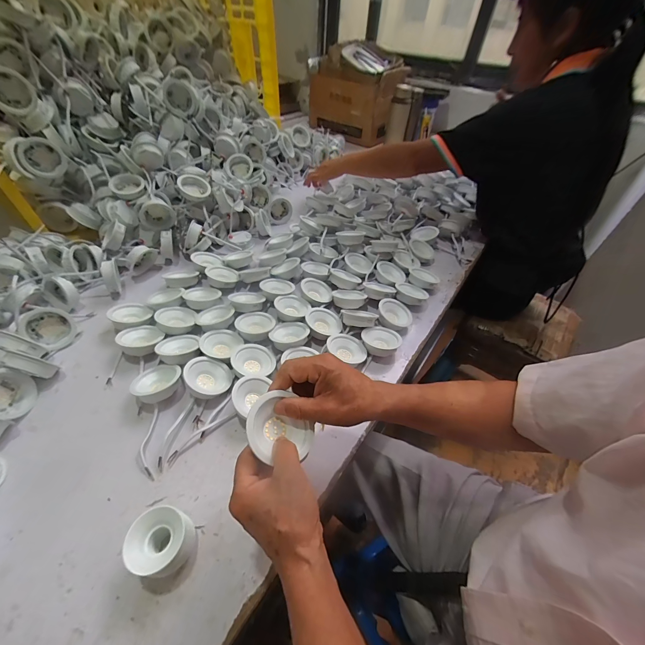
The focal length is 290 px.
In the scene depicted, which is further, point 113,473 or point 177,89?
point 177,89

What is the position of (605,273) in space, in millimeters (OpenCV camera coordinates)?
(922, -159, 954)

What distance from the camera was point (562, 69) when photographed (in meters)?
0.592

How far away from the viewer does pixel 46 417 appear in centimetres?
42.9

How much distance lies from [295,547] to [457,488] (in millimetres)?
342

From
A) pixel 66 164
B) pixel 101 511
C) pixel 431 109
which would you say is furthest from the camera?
pixel 431 109

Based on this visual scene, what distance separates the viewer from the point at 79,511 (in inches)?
14.01

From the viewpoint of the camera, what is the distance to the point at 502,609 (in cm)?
24.9

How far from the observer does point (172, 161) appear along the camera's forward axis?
740 millimetres

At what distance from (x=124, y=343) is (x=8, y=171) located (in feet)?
1.575

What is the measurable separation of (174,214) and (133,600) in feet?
2.198

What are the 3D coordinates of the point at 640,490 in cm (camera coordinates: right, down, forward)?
(22.8, 12.1, 21.0)

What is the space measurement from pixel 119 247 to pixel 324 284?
0.451 m

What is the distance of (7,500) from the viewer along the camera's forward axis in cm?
35.7

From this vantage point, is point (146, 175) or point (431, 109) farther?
point (431, 109)

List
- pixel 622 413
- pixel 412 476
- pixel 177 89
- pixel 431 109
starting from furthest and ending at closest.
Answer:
pixel 431 109 > pixel 177 89 > pixel 412 476 > pixel 622 413

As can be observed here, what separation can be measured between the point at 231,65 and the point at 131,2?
0.308 metres

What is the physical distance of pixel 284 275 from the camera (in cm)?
64.0

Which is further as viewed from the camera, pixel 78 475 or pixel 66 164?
pixel 66 164

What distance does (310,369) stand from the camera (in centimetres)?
30.0

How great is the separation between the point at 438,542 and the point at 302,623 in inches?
12.05

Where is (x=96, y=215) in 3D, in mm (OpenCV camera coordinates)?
(-527, -250, 684)

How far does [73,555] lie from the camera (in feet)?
1.078
